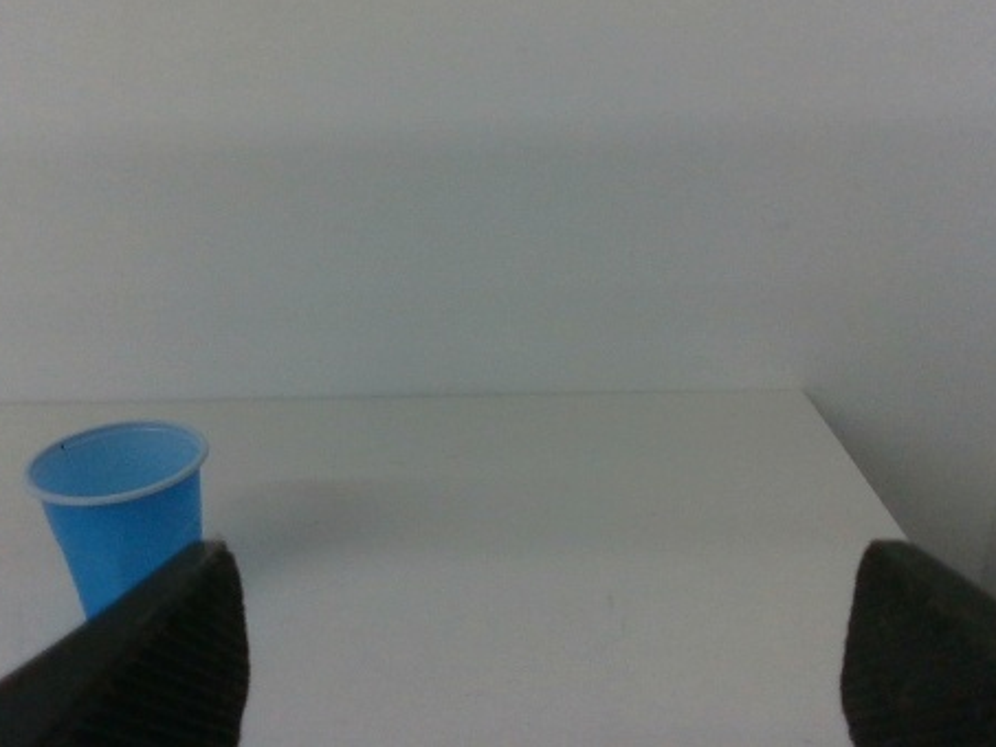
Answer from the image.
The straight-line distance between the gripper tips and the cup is 37.0 cm.
